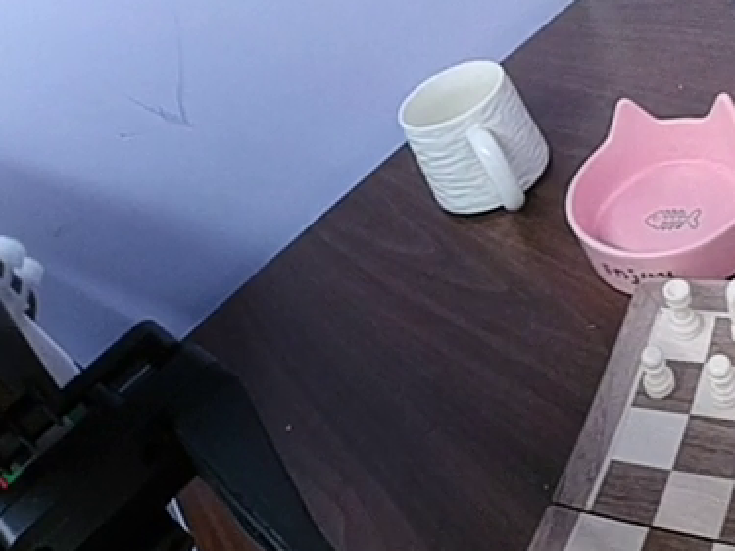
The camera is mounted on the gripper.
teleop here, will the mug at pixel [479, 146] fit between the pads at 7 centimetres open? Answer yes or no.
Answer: No.
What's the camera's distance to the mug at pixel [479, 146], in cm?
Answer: Looks like 44.5 centimetres.
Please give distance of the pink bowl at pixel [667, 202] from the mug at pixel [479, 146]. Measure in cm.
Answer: Around 13.4 centimetres, point to point.
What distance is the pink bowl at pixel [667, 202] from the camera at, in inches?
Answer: The depth is 15.7 inches.
